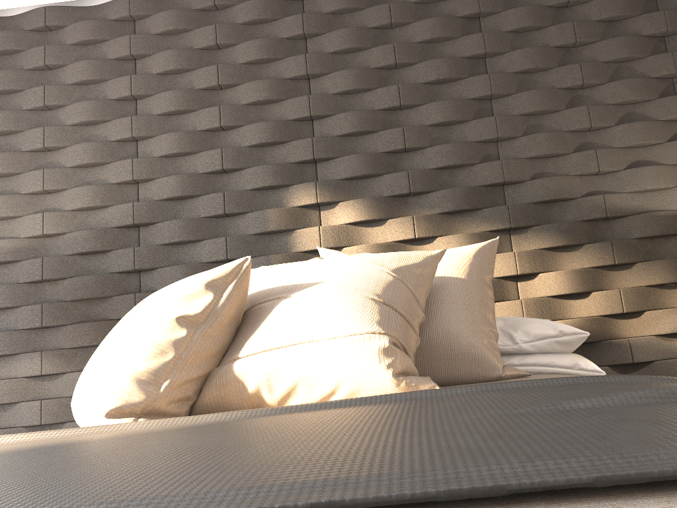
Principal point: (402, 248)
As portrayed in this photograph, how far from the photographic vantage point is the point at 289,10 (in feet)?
8.81

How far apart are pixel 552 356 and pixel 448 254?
478 mm

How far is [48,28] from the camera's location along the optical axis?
2728 mm

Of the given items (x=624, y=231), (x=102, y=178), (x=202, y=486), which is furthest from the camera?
(x=102, y=178)

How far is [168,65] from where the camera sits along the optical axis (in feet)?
8.62

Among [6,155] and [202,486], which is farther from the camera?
[6,155]

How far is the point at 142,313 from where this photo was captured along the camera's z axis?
4.48ft

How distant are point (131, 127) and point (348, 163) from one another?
3.23 feet

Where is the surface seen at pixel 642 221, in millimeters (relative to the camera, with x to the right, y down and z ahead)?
(992, -111, 2405)

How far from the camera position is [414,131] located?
2523mm

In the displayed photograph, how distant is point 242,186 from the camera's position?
2538 mm

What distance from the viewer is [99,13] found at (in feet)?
8.97

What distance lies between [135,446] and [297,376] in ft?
1.82

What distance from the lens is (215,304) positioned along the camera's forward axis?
1374 millimetres

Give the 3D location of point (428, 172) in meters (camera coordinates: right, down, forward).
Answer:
(0.11, -0.32, 2.50)

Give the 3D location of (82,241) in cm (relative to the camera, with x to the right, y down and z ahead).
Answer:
(-137, -3, 250)

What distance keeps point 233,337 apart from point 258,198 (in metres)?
1.12

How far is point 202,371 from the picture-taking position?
52.9 inches

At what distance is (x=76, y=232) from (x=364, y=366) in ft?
6.02

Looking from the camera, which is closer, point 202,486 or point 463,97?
point 202,486

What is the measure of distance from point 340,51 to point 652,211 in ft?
5.02

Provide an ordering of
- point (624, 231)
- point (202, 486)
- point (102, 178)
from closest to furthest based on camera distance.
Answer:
point (202, 486), point (624, 231), point (102, 178)

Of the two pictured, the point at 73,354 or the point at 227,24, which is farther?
the point at 227,24
